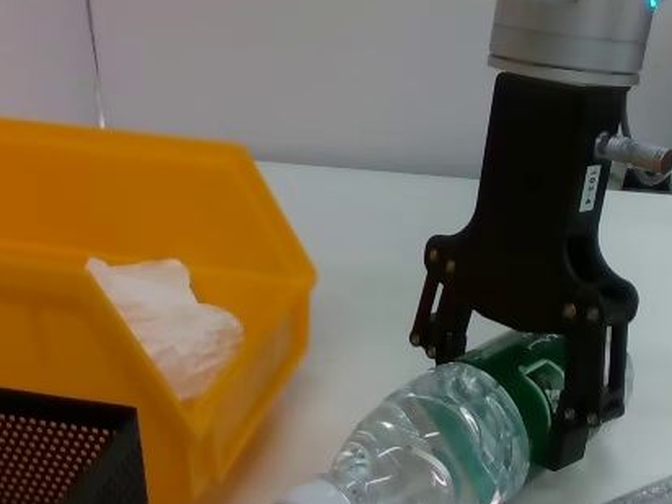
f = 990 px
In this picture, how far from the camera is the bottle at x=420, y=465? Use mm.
346 mm
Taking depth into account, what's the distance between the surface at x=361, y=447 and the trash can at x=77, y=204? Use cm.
20.8 cm
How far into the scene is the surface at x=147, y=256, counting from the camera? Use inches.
19.0 in
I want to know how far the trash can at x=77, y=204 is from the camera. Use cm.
48.1 cm
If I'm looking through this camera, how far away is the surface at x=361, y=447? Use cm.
34.7 cm
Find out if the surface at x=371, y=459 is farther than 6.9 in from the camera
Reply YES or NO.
YES
